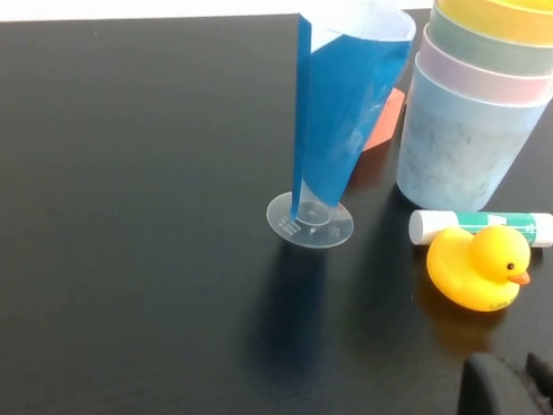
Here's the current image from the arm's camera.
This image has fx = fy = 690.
1. What's the range from the camera to point [534, 301], in mm? Leave out the unit.
394
2. What's the range from the camera to point [300, 248], in mm? Leave out the unit.
405
3. What's the range from the camera to point [101, 22], in mm? Leave out the unit.
639
